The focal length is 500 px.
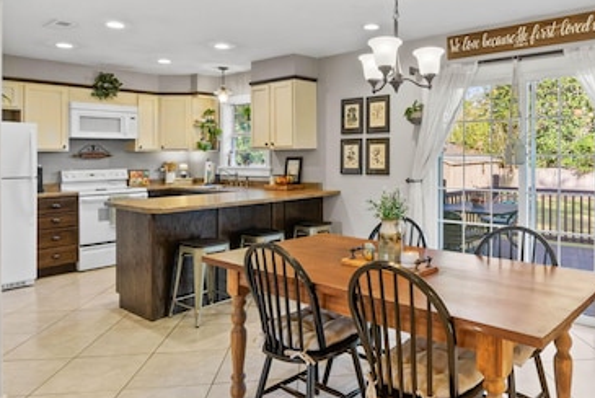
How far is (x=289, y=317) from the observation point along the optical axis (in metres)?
2.29

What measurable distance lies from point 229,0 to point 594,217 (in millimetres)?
3249

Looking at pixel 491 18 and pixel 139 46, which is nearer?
pixel 491 18

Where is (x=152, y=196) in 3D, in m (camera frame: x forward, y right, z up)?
(6.95, -1.83, 0.03)

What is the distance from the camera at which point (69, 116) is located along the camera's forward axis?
6439mm

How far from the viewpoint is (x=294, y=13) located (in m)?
4.07

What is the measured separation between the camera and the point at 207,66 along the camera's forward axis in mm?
6519

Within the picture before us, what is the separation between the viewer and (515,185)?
401cm

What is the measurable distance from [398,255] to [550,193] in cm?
209

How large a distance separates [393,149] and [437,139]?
0.56 m

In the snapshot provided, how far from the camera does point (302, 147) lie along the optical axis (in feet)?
18.5

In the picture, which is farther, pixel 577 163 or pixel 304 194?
pixel 304 194

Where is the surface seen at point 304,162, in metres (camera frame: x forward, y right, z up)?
(5.92, 0.11, 0.43)

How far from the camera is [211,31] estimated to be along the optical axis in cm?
478

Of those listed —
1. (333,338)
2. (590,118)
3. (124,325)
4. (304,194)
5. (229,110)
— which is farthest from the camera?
(229,110)

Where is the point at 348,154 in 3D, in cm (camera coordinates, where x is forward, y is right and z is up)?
(536, 57, 48)

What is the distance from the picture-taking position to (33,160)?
17.7 ft

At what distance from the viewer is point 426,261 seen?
8.28ft

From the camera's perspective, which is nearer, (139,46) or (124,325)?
(124,325)

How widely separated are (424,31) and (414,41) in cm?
26

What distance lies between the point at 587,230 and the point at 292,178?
10.9 feet

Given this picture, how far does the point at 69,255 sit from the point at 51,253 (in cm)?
18

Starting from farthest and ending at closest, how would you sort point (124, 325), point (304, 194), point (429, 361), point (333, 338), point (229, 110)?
point (229, 110), point (304, 194), point (124, 325), point (333, 338), point (429, 361)
